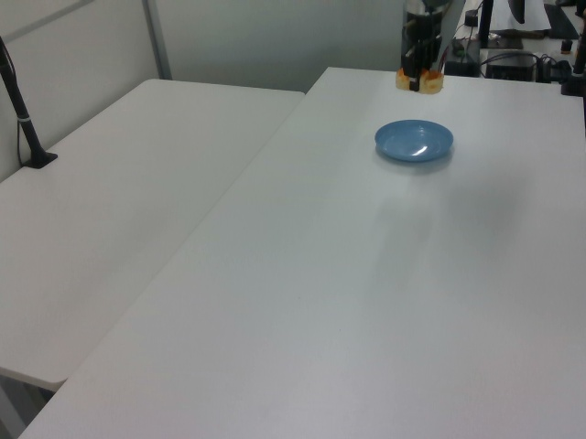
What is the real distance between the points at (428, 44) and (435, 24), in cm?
6.4
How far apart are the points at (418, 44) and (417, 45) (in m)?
0.003
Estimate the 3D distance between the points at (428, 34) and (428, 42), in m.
0.048
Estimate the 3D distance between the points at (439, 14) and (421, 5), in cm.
6.8
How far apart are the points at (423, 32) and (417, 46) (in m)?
0.033
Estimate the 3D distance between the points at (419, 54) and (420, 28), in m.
0.062
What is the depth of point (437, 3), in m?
1.052
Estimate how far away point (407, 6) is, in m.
1.193
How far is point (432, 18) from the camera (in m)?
1.197
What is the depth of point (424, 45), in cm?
125.0
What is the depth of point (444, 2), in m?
1.045
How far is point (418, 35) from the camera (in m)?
1.216
